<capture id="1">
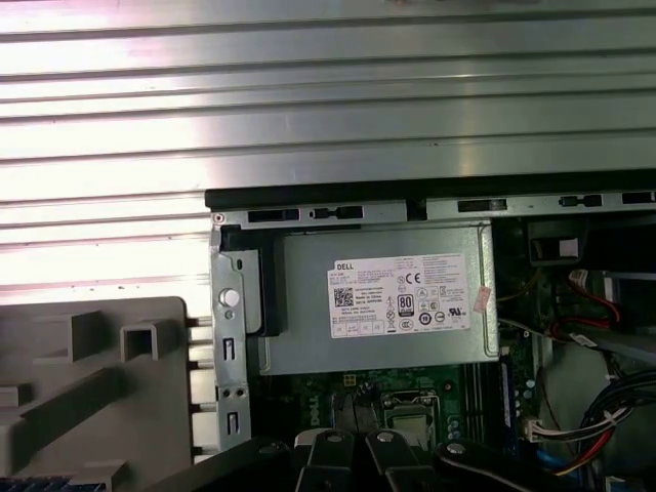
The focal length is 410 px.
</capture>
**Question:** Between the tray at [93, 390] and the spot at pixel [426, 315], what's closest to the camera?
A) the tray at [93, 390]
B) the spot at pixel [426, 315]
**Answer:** B

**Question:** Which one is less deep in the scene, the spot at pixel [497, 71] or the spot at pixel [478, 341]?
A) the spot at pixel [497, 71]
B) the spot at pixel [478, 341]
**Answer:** B

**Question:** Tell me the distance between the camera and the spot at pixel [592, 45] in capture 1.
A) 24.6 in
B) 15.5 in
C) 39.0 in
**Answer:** B

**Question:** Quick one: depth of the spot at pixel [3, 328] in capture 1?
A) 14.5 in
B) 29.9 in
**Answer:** A

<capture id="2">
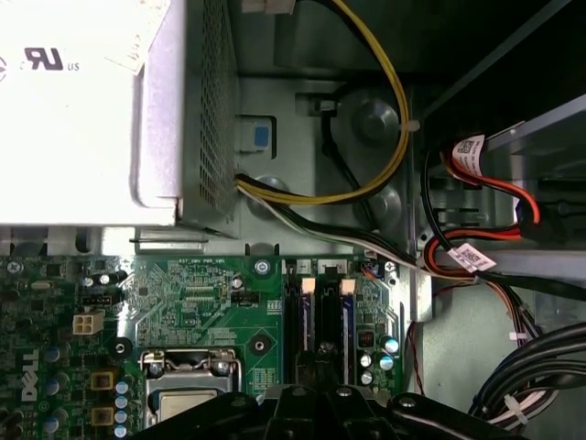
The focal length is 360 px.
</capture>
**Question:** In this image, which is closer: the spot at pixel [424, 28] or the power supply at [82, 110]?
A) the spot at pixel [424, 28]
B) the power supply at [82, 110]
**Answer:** B

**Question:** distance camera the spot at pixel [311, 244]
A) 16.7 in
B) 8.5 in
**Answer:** B

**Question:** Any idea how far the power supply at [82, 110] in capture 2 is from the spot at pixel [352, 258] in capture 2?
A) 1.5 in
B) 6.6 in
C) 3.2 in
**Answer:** B

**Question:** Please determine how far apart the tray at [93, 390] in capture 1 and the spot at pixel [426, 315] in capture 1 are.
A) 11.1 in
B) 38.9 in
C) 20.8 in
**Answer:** A

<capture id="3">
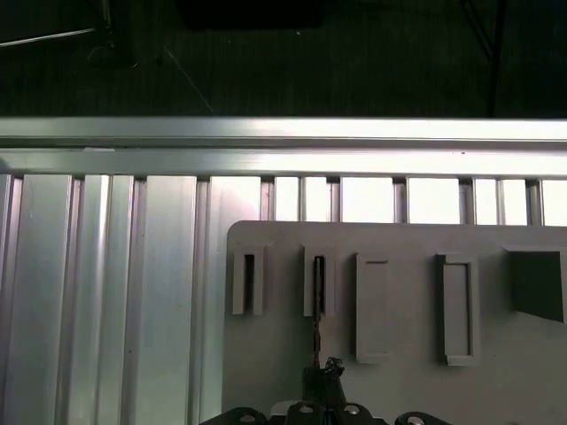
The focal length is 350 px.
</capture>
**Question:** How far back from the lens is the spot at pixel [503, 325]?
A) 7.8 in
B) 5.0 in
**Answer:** A

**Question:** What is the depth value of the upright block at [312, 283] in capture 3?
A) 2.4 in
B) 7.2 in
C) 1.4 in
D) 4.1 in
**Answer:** B

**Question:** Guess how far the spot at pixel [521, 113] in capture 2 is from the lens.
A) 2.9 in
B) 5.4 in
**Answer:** B

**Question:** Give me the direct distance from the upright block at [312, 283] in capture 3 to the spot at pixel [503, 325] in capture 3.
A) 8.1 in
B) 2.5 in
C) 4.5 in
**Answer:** C

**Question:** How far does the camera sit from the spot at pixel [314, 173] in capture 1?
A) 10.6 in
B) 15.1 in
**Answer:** B

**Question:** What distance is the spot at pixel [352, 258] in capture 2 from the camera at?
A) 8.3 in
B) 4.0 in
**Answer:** A

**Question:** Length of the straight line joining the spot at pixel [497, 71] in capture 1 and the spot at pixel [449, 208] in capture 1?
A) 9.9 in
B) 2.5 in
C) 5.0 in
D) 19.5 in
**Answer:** A

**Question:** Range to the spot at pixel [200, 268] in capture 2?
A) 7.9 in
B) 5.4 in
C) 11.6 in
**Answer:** A

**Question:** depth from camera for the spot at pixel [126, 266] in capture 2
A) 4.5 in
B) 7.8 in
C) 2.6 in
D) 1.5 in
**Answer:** B

